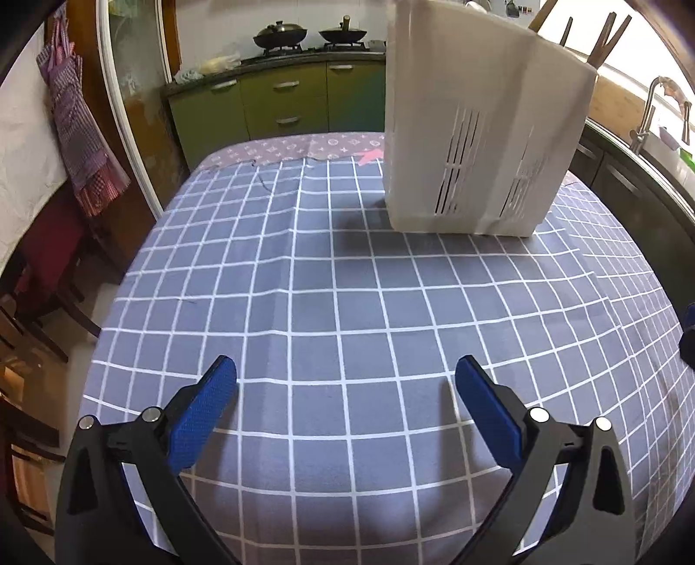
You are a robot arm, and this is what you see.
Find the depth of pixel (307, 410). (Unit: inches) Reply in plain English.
The camera sees pixel (307, 410) at a depth of 4.6 in.
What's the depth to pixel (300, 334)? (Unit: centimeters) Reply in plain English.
Pixel (300, 334) lies at roughly 14.4 cm from the camera.
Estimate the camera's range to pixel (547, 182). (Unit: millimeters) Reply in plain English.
The distance from the camera to pixel (547, 182) is 145 mm.
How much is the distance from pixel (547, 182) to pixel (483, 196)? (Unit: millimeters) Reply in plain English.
The distance separating pixel (547, 182) and pixel (483, 196) is roughly 57 mm.
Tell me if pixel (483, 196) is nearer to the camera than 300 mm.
Yes.
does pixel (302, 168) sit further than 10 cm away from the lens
Yes.
